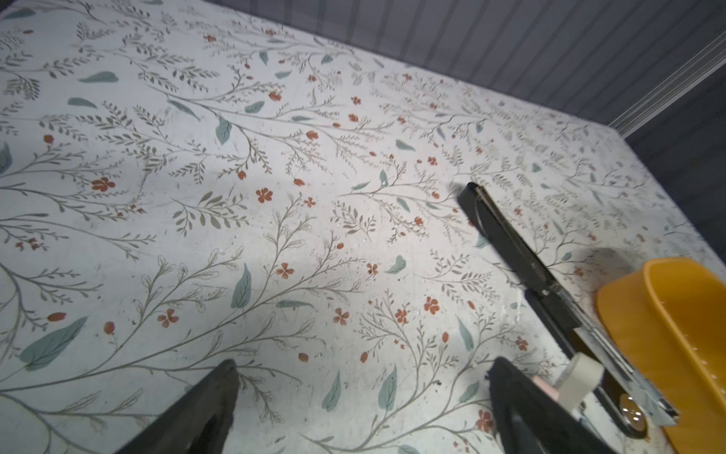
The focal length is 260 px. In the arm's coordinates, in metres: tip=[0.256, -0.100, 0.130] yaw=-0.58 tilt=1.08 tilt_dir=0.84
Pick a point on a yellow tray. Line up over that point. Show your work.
Yellow tray: at (661, 309)
Going straight down, the gripper lands at: (315, 393)
Offset right in the picture ≈ 0.327 m
Offset up in the picture ≈ 0.065 m
Picture right, in the arm's axes = (cos(yaw), sin(yaw)) = (cos(-0.58), sin(-0.58)) = (0.836, -0.548)
Picture up, in the arm's axes = (-sin(yaw), cos(yaw)) = (0.548, 0.836)
Move = offset right × picture right + offset up × picture up = 0.327 × (0.836, -0.548) + 0.065 × (0.548, 0.836) = (0.309, -0.125) m
New position = tip + move = (0.256, -0.100) + (0.309, -0.125) = (0.565, -0.225) m
Distance to move = √(0.309² + (-0.125)²) = 0.333 m
Lined up before moving (within 0.02 m)? 0.333 ≥ 0.02, so no
